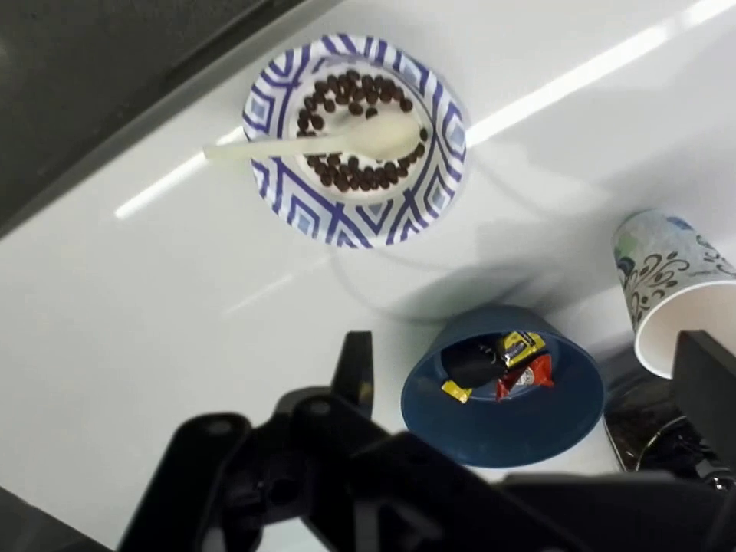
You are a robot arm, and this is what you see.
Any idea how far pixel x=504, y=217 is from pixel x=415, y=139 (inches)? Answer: About 3.8 inches apart.
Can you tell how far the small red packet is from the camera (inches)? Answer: It's 19.8 inches away.
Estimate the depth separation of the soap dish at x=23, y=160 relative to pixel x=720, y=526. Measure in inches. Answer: I can't find the soap dish in this picture.
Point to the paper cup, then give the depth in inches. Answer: x=648, y=264, 14.8 inches
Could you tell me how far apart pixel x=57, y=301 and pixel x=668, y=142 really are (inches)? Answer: Roughly 21.0 inches.
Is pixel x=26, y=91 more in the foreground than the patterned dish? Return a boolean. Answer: False
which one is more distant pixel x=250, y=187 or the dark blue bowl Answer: The dark blue bowl, it's more distant.
